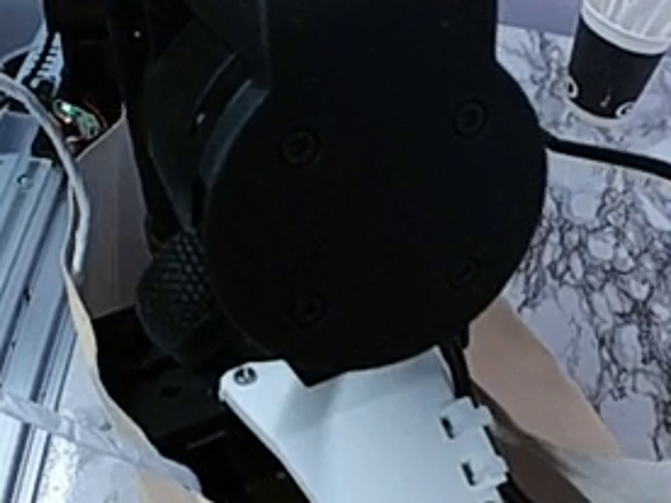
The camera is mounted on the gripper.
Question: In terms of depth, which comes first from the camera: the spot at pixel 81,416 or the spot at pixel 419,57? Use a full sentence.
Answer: In the comparison between the spot at pixel 81,416 and the spot at pixel 419,57, the closer to the camera is the spot at pixel 419,57.

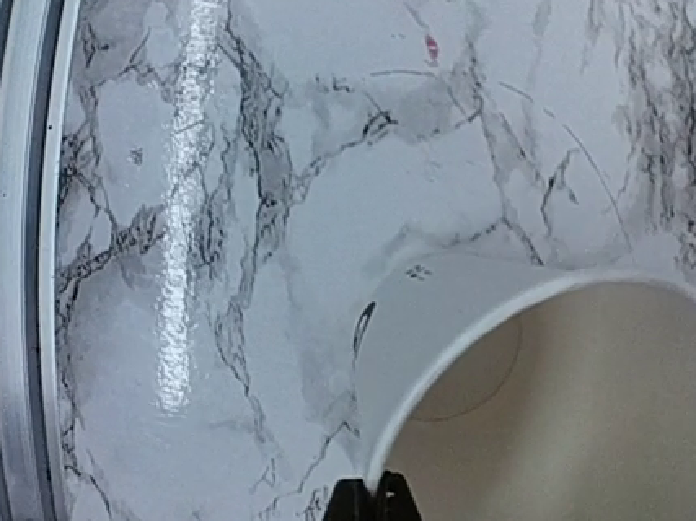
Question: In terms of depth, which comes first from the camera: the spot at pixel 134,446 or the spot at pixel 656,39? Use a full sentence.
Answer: In the comparison between the spot at pixel 134,446 and the spot at pixel 656,39, the closer to the camera is the spot at pixel 656,39.

